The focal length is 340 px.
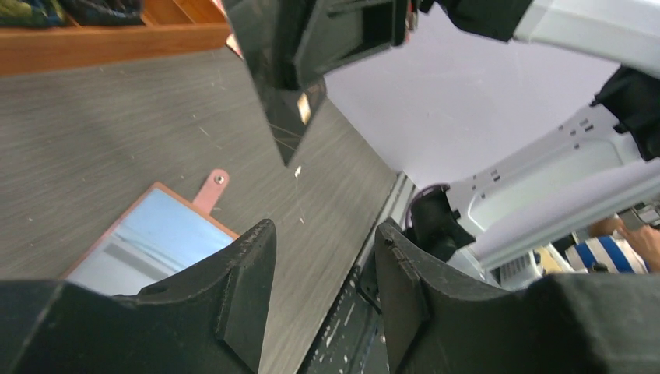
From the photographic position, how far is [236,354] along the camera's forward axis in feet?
0.281

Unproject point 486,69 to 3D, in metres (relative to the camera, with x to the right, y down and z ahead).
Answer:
(0.299, -0.228, 0.636)

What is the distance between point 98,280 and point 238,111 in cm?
31.8

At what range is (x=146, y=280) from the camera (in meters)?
0.264

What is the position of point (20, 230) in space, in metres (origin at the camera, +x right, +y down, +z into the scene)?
(-0.225, 0.030, 0.242)

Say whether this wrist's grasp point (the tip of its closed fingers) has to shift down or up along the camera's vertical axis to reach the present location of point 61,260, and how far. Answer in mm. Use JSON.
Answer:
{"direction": "down", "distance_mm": 35}

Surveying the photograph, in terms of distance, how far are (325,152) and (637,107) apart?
0.419m

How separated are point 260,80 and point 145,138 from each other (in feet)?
0.980

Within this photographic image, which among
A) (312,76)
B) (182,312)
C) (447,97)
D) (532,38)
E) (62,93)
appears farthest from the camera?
(447,97)

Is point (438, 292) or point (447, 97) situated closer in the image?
point (438, 292)

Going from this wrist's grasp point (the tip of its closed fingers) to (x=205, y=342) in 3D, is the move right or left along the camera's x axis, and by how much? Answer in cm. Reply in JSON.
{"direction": "left", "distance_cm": 2.2}

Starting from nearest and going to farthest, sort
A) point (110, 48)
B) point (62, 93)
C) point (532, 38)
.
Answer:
point (532, 38) → point (62, 93) → point (110, 48)

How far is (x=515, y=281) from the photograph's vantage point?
2.563ft

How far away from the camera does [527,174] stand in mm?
386

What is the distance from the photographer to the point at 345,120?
74.4 cm

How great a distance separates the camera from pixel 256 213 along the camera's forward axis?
1.345ft

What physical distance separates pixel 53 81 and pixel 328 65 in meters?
0.327

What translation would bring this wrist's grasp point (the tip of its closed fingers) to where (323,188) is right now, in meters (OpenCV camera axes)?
(-0.008, -0.019, 0.388)

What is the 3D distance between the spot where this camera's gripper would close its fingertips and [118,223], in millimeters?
227

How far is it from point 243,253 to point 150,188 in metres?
0.272

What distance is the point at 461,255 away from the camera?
75.2cm

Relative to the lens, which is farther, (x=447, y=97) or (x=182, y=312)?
(x=447, y=97)

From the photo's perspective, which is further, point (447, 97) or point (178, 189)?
point (447, 97)

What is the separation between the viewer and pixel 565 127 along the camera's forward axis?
382 millimetres

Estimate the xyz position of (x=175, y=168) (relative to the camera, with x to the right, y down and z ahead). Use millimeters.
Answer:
(-168, -23, 366)

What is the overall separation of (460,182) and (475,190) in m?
0.031

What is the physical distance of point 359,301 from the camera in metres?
0.448
